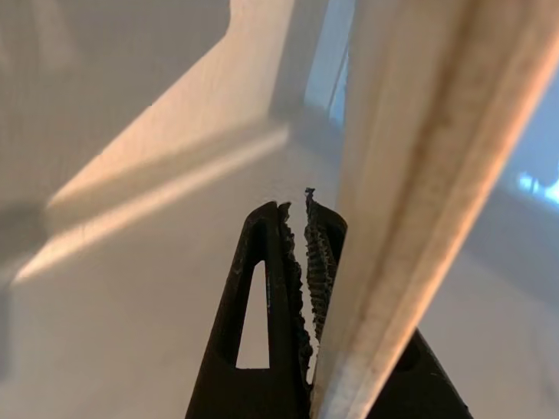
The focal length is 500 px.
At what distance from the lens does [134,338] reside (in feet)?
1.02

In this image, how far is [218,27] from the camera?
19.15 inches

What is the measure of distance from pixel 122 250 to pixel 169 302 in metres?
0.07

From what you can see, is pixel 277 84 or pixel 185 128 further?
pixel 277 84

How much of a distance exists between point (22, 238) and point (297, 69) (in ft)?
1.46

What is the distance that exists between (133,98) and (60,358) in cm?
23.0

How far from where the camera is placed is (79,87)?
0.36m

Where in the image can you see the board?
[419, 189]

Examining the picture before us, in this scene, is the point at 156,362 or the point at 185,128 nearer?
the point at 156,362

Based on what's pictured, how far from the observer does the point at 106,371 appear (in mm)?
285

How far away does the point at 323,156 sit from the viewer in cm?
63.0

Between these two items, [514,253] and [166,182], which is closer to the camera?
[166,182]

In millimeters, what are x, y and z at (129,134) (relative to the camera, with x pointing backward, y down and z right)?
(-436, -66, -132)

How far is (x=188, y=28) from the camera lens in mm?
447

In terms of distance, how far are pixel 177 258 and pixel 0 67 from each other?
0.18 m

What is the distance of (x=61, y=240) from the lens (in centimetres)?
35.7

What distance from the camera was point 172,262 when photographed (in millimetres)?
386

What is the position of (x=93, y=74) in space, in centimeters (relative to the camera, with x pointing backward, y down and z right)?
(-37.1, -10.1, -14.0)
